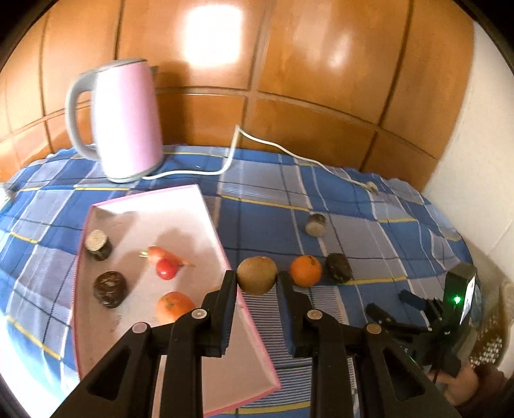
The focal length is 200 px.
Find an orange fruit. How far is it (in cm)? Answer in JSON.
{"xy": [173, 305], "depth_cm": 15.8}
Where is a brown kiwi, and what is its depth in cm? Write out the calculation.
Position in the image: (257, 275)
Edge pixels: (257, 256), (257, 295)
Size in the image = 295 - 256 = 39 px
Physical size ~ 2.4 cm
Distance from the camera = focal length * physical size / size in the image = 200 * 2.4 / 39 = 12.3 cm
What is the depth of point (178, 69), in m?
0.34
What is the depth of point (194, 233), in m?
0.27
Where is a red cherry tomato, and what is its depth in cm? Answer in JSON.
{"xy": [166, 268], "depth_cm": 19.9}
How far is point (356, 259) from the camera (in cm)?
29.5
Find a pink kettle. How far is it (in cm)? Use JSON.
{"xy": [124, 119], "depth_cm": 25.4}
